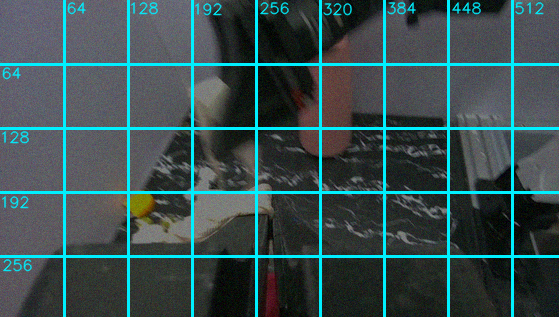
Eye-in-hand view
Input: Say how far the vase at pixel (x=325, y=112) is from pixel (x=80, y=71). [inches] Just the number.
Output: 18.8
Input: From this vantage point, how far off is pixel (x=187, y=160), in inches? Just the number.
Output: 29.2
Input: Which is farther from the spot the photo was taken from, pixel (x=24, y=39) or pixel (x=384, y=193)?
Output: pixel (x=384, y=193)
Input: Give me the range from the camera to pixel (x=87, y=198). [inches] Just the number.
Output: 22.4
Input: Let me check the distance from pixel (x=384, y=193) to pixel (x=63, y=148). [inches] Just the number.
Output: 24.8
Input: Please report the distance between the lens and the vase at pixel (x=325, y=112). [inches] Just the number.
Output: 22.8
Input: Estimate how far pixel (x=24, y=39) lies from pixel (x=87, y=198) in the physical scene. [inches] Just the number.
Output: 11.5
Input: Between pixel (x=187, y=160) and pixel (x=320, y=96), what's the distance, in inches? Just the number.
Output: 15.2
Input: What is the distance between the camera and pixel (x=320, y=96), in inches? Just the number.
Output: 21.7
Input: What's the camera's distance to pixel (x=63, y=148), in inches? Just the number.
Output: 20.2
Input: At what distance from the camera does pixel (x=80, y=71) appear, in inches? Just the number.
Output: 20.9
